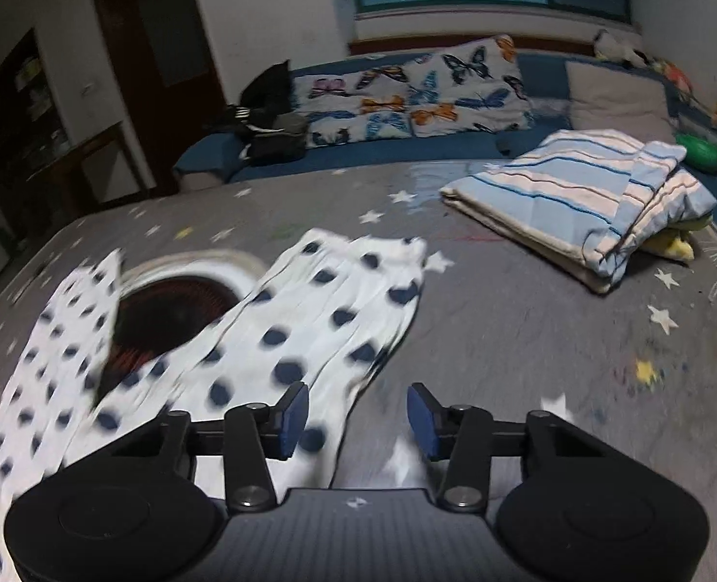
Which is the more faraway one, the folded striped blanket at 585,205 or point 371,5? Point 371,5.
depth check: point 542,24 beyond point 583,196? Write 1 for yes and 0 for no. 1
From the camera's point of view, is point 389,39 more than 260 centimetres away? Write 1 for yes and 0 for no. 0
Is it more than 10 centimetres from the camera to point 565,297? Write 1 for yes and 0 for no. 1
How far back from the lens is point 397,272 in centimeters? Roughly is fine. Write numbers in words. Twenty-nine centimetres.
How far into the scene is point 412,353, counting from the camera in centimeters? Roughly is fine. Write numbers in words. Twenty-four centimetres.
